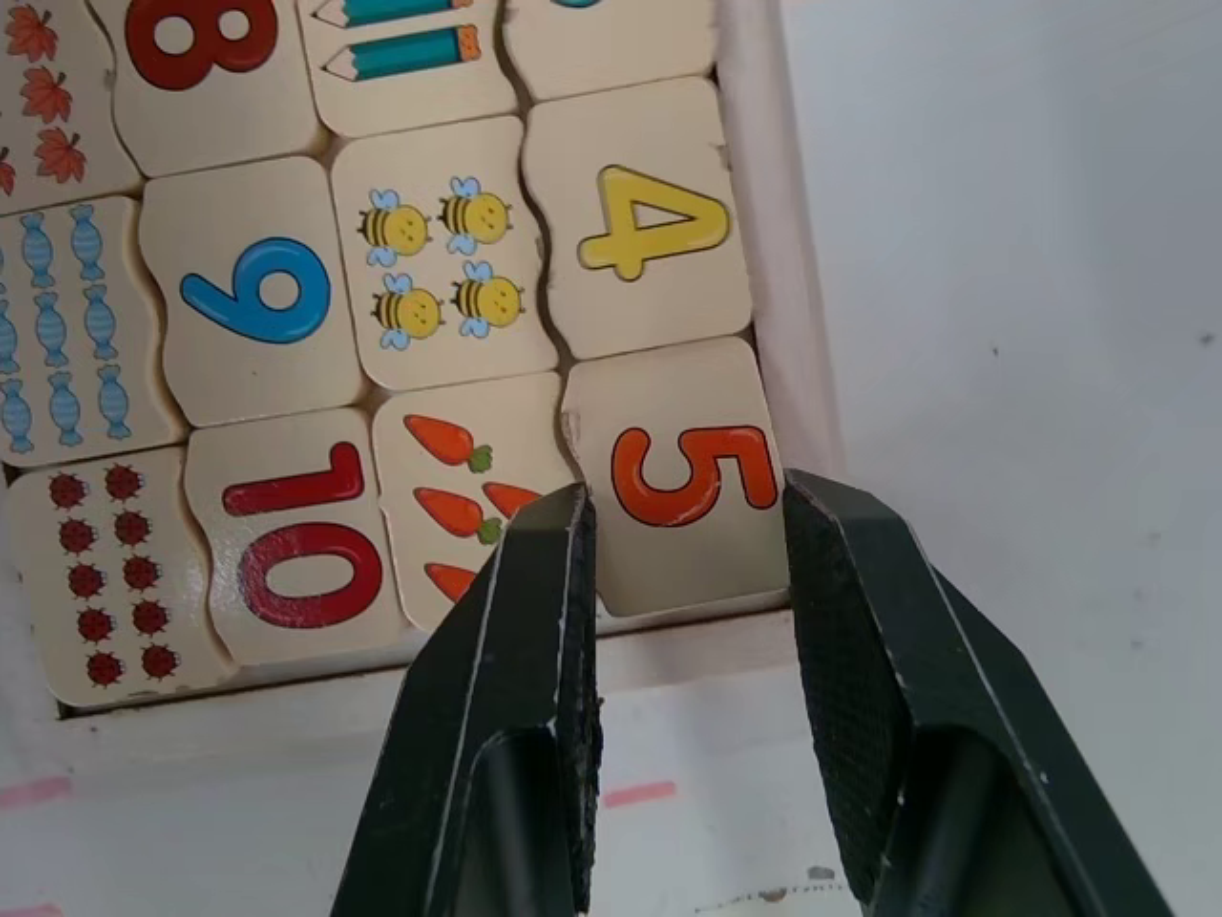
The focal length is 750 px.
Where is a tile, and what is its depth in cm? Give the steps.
Location: (440, 230)
Endpoints: (425, 131), (462, 380)
Size in pixels = sqrt((462 - 425)**2 + (380 - 131)**2) = 252 px
True size ~ 3.5 cm
Distance from the camera = focal length * true size / size in pixels = 750 * 3.5 / 252 = 10.4 cm
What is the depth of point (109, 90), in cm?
10.3
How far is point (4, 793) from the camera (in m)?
0.12
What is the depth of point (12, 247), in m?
0.10
